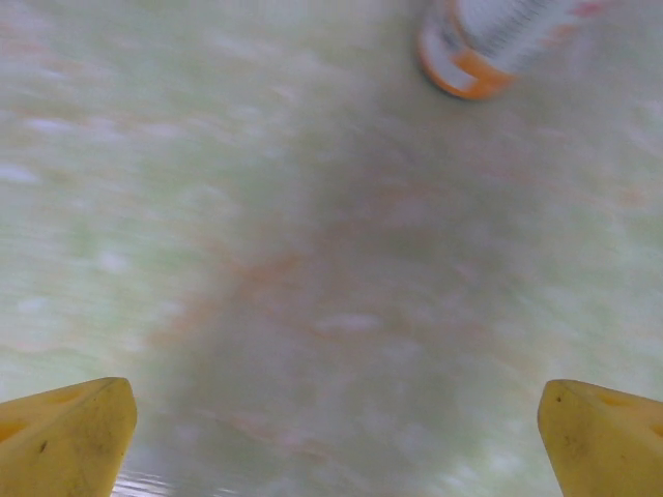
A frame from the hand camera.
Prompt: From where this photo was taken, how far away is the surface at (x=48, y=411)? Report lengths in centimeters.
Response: About 7.4 centimeters.

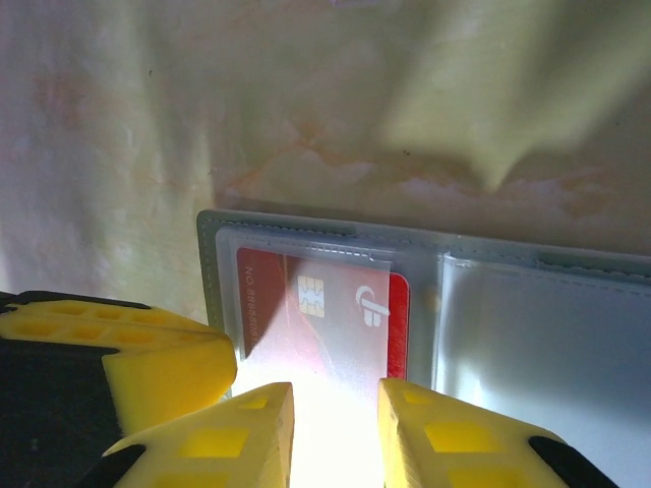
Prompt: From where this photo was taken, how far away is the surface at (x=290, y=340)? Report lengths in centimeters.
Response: About 11.6 centimeters.

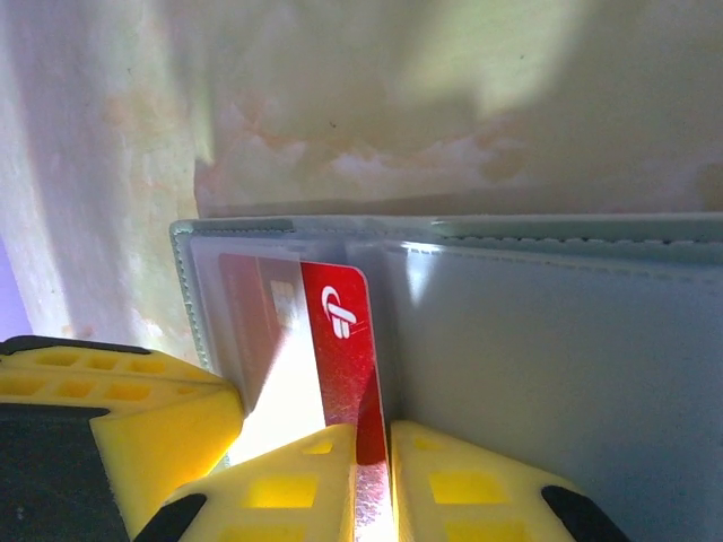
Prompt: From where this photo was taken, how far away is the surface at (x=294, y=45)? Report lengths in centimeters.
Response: About 9.2 centimeters.

